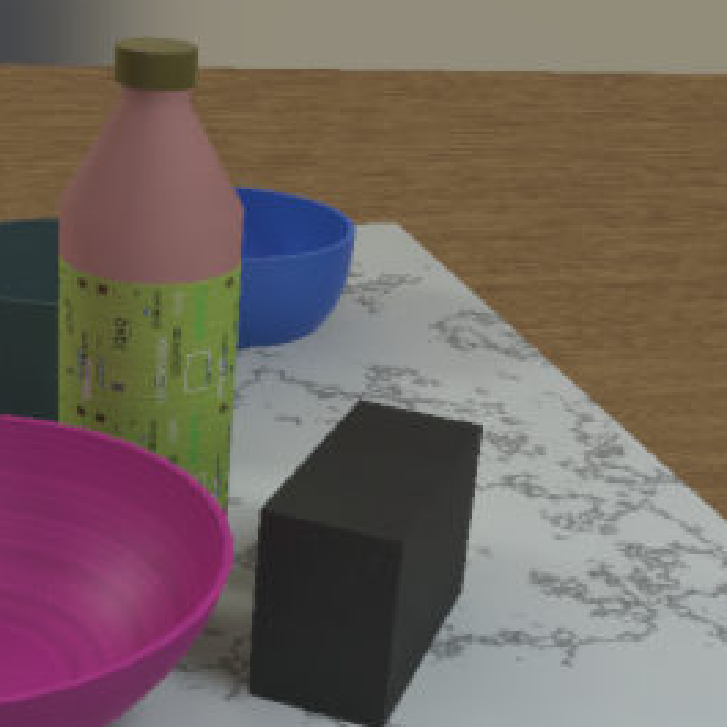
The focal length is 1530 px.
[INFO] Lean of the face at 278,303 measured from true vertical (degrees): 11
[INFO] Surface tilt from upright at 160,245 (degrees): 1
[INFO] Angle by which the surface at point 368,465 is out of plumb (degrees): 90
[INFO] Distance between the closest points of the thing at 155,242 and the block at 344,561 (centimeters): 5
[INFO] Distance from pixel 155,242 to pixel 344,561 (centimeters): 14
